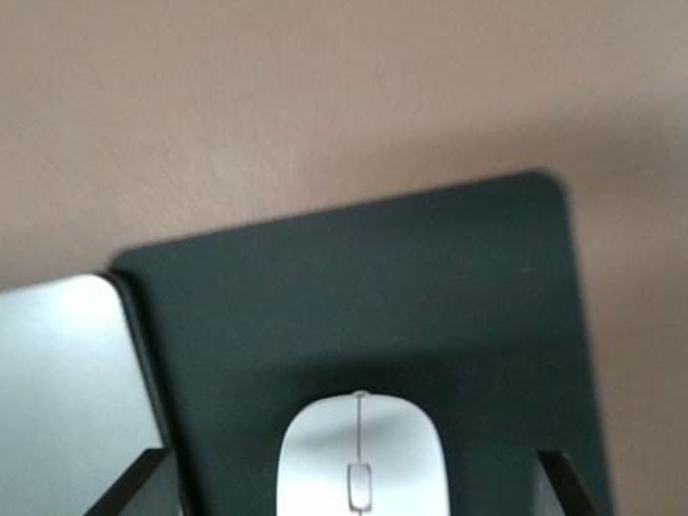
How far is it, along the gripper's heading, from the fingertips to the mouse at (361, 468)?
3.3 cm

